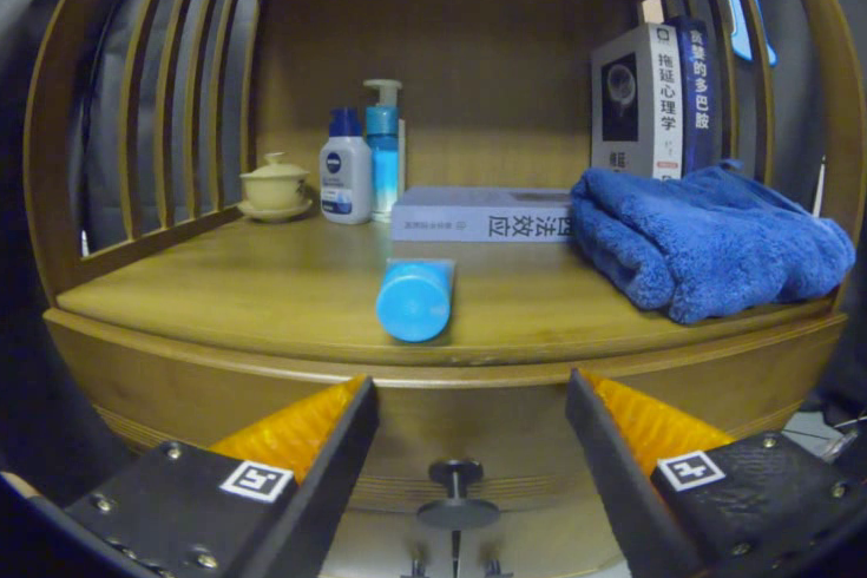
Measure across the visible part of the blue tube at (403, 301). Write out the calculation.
Actual span ≈ 3.2 cm
Endpoints: (376, 301), (452, 301)
Apparent span = 452 − 376 = 76 px
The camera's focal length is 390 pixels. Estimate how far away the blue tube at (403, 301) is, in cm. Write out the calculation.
Distance from the camera = focal length × actual span ÷ apparent span = 390 × 3.2 ÷ 76 = 16.4 cm
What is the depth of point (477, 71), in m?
0.466
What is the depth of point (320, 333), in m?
0.168
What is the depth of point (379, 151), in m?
0.413
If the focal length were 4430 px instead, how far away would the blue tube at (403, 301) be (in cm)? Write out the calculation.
Distance from the camera = focal length × actual span ÷ apparent span = 4430 × 3.2 ÷ 76 = 186.5 cm
